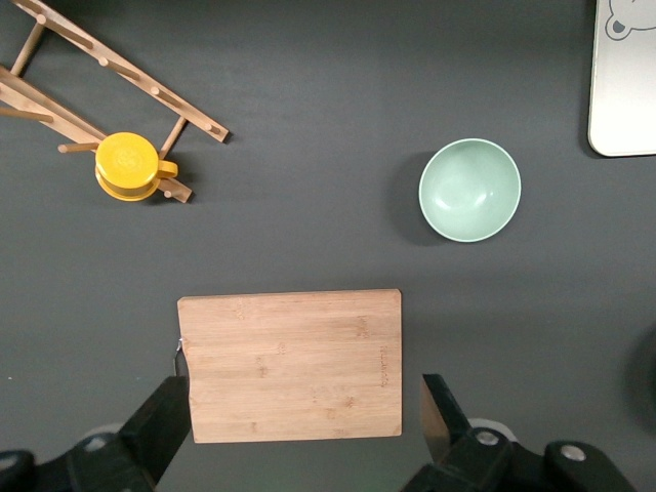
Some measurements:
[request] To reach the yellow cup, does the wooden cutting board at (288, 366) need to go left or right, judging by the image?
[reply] left
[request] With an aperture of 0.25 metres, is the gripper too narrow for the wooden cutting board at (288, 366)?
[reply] yes
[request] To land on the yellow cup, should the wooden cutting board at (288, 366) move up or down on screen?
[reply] up
